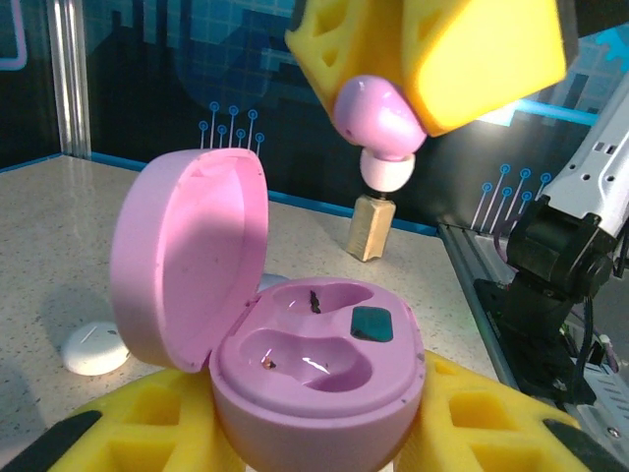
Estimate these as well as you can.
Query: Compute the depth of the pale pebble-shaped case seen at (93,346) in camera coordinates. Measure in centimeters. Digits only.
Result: 28.5
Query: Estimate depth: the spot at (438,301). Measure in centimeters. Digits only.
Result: 47.1
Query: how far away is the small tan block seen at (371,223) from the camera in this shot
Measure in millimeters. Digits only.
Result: 502
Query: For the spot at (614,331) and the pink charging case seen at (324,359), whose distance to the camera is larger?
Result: spot at (614,331)
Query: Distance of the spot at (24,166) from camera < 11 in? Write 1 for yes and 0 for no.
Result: 0
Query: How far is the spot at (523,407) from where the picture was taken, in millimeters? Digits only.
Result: 64
